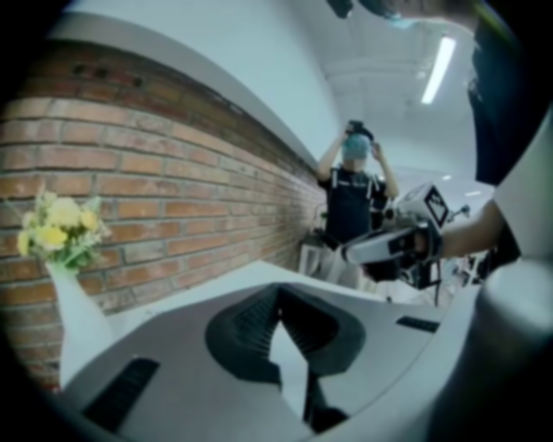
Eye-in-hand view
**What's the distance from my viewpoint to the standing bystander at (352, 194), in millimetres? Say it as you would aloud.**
seven hundred sixty-one millimetres

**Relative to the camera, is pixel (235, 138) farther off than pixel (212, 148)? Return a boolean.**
true

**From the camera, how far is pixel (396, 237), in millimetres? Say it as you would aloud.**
one hundred thirty millimetres

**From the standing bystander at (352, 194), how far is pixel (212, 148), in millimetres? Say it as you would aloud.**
eight hundred two millimetres

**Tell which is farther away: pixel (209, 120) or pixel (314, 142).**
pixel (314, 142)

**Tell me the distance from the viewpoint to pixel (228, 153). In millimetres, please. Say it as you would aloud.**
four hundred forty millimetres

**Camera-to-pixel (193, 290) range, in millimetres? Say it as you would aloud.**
three hundred sixty-three millimetres

